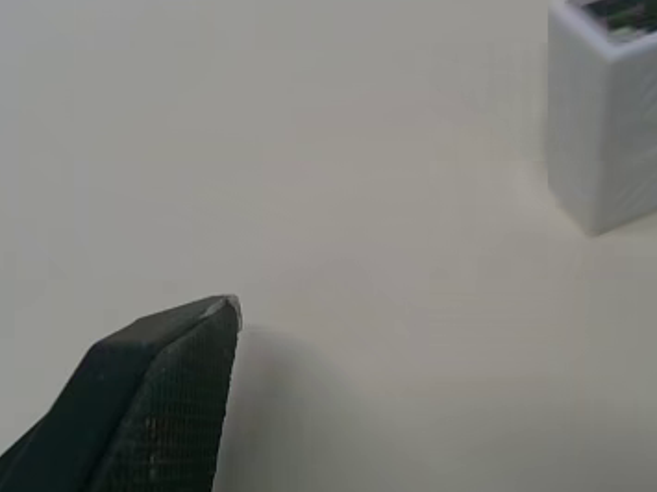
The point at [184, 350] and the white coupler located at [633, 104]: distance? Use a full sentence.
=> Between the point at [184, 350] and the white coupler located at [633, 104], the distance is 64mm.
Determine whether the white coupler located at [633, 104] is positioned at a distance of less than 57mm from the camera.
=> no
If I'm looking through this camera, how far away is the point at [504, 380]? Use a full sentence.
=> Along the camera's viewing axis, the point at [504, 380] is 98mm out.
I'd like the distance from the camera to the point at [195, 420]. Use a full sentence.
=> Seen from the camera, the point at [195, 420] lies at a depth of 84mm.
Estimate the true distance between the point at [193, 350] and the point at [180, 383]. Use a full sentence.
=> The Euclidean distance from the point at [193, 350] to the point at [180, 383] measures 5mm.
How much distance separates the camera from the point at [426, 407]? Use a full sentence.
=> From the lens, the point at [426, 407] is about 98mm away.
